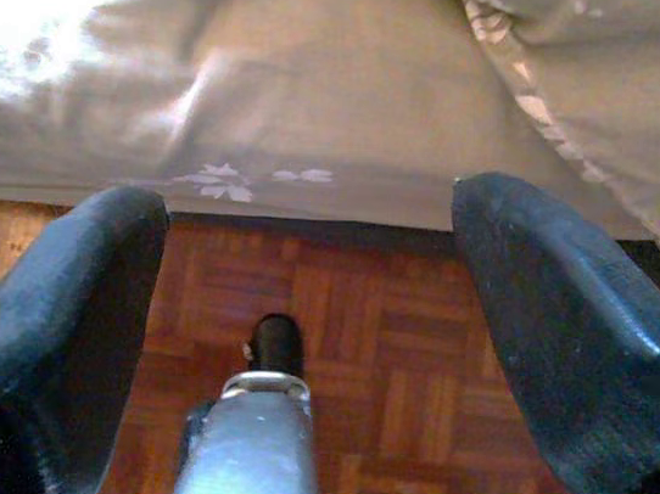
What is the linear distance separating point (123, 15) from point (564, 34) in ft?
0.665

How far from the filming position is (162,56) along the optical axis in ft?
0.797

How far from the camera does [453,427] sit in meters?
0.690

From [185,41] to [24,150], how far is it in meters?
0.143

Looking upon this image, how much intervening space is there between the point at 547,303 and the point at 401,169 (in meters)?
0.214

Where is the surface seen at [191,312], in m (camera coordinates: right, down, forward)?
(-0.197, 0.092, 0.684)

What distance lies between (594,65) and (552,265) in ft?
0.501

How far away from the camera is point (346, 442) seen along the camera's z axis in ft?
2.296

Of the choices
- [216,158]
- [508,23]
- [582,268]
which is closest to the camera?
[582,268]

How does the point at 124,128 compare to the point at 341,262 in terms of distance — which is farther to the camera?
the point at 341,262

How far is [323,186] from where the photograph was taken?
1.055 feet

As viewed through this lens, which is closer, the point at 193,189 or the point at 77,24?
the point at 77,24

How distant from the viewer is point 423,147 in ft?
0.866

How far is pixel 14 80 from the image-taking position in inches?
9.94

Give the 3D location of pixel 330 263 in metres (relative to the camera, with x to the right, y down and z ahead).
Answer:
(-0.001, 0.023, 0.684)

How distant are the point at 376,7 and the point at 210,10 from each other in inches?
3.20

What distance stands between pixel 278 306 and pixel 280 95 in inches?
18.47

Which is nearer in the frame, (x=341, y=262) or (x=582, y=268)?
(x=582, y=268)

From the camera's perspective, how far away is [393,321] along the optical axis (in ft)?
2.267

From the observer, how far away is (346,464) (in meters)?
0.701

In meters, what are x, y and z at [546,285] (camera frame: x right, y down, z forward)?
(0.031, 0.005, 0.071)

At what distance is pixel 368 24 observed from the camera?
232mm

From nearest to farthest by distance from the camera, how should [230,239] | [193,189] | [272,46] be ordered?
[272,46]
[193,189]
[230,239]
